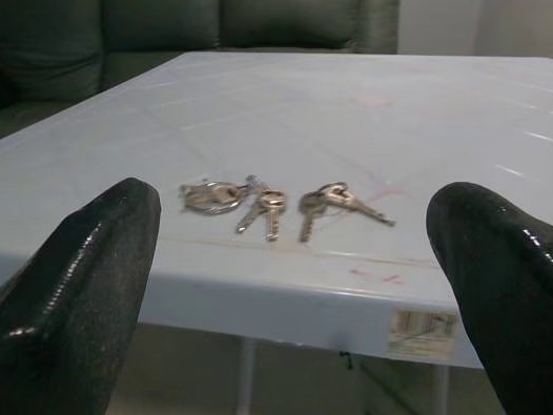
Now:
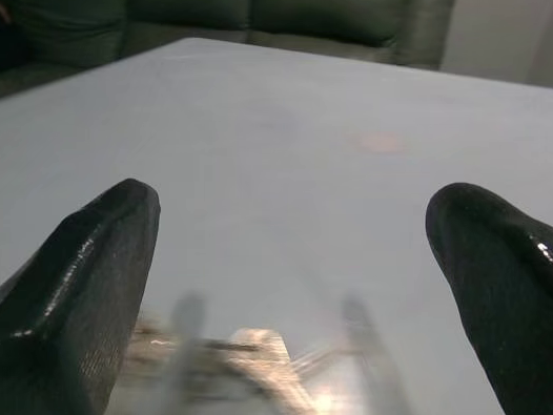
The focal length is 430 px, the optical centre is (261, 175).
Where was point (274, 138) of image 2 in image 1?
[291, 106]
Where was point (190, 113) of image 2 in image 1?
[220, 99]
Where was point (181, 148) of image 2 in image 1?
[227, 118]
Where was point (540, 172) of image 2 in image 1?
[490, 106]
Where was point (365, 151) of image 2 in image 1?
[361, 107]
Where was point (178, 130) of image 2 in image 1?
[217, 109]
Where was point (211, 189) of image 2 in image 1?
[263, 137]
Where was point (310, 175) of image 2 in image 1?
[328, 123]
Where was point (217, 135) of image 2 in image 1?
[247, 109]
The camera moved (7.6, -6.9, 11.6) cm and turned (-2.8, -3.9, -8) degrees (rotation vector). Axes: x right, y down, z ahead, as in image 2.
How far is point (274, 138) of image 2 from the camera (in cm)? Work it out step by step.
Match in image 1: (291, 106)
Lens distortion: small
Without the rotation = (291, 106) rotated by (2.8, 3.9, 8) degrees = (332, 91)
Parallax in x = 332 - 274 = 58 px
Pixels from centre = 332 - 261 = 71 px
Depth = (focal length × move right - pixels from centre × move ahead) / parallax = (430 × 7.6 - 71 × 11.6) / 58 = (3268 - 823.6) / 58 = 2444.4 / 58 = 42.1 cm
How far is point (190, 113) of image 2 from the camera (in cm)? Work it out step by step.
Match in image 1: (220, 99)
Lens distortion: small
Without the rotation = (220, 99) rotated by (2.8, 3.9, 8) degrees = (262, 74)
Parallax in x = 262 - 190 = 72 px
Pixels from centre = 262 - 261 = 1 px
Depth = (focal length × move right - pixels from centre × move ahead) / parallax = (430 × 7.6 - 1 × 11.6) / 72 = (3268 - 11.6) / 72 = 3256.4 / 72 = 45.2 cm
